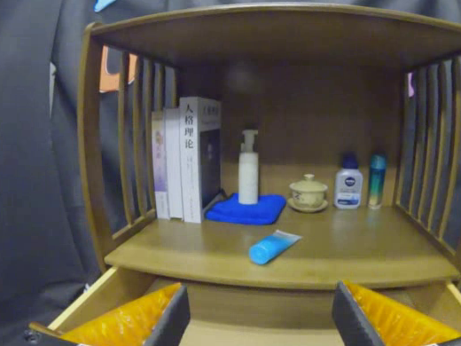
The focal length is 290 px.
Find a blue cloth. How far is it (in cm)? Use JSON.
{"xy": [228, 210], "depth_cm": 55.0}
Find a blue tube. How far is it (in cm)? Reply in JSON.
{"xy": [271, 246], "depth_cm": 38.5}
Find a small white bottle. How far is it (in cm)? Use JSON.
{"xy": [350, 179], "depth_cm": 60.7}
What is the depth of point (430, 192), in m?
0.459
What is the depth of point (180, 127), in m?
0.491
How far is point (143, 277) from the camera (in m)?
0.435
